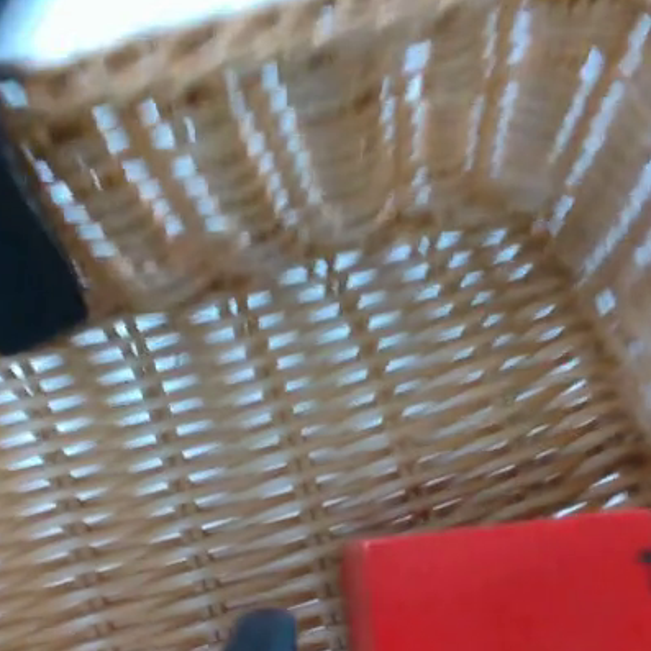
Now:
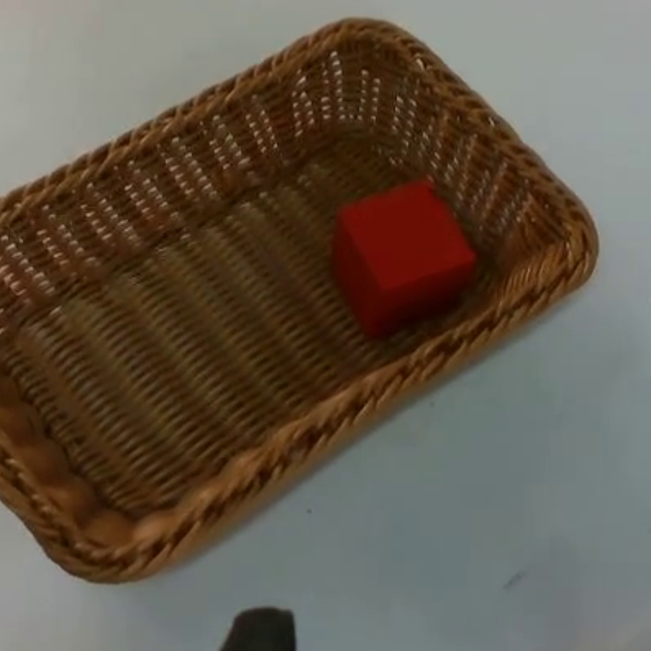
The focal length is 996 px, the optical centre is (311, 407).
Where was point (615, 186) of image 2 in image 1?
out of view
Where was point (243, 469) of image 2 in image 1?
out of view
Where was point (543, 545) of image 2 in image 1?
out of view
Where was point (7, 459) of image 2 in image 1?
out of view
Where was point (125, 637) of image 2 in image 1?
out of view
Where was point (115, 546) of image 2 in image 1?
out of view
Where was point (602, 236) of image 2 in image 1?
out of view
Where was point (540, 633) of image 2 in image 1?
out of view
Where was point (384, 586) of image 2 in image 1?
out of view
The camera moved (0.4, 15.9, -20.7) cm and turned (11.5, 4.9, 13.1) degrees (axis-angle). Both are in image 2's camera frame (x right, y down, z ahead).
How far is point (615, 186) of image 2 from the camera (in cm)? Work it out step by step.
In image 1: out of view, so can't triangulate
Estimated depth ≈ 56.4 cm
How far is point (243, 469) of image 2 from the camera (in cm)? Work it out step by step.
In image 1: out of view, so can't triangulate
Estimated depth ≈ 42.1 cm
